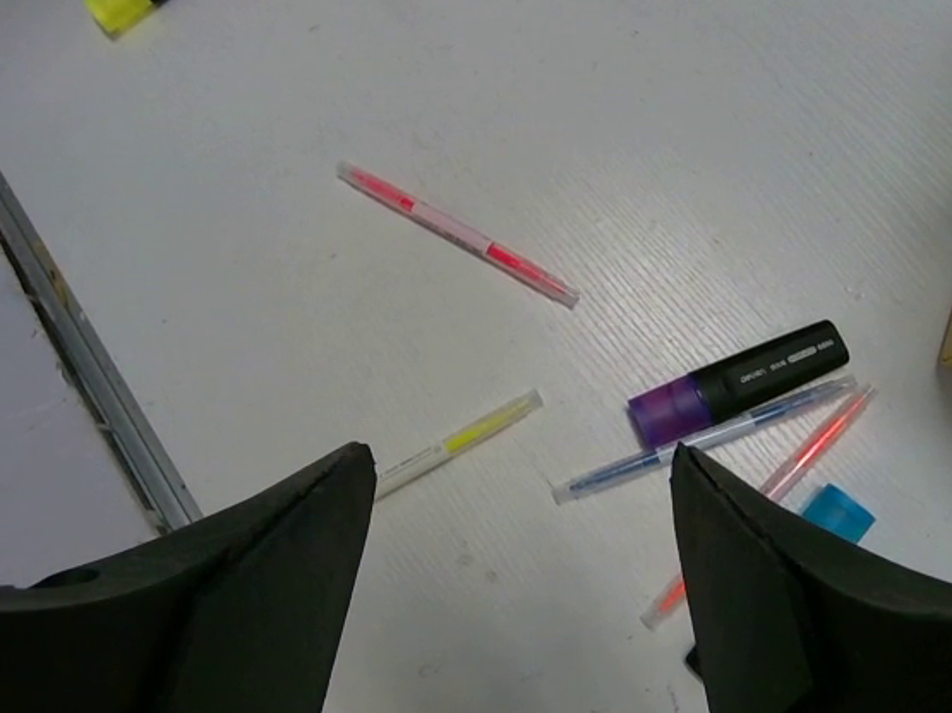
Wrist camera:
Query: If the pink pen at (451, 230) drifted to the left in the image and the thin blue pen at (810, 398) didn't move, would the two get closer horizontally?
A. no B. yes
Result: A.
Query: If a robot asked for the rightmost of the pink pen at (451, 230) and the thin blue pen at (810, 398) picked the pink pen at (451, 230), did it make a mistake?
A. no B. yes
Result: B.
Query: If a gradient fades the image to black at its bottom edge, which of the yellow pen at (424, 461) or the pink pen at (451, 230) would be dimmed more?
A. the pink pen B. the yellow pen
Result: B.
